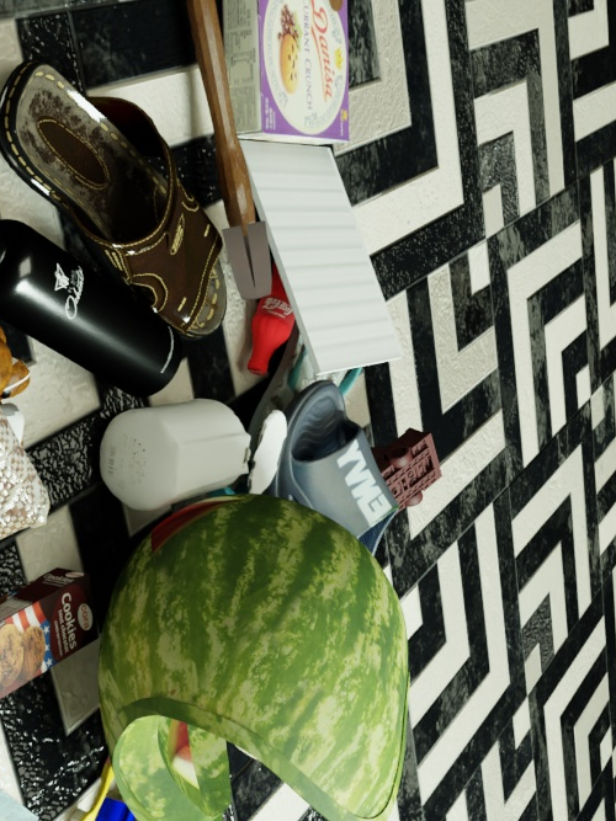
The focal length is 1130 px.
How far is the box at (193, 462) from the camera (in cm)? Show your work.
Edges: (99, 464), (286, 435)
Physical span ~ 14.8 cm
Apparent span = sqrt((286 - 99)**2 + (464 - 435)**2) = 189 px
Distance from the camera = focal length * physical span / apparent span = 1130 * 14.8 / 189 = 88.5 cm
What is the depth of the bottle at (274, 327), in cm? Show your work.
Edges: (276, 264), (258, 375)
Physical span ~ 9.9 cm
Apparent span = sqrt((276 - 258)**2 + (375 - 264)**2) = 112 px
Distance from the camera = focal length * physical span / apparent span = 1130 * 9.9 / 112 = 99.9 cm
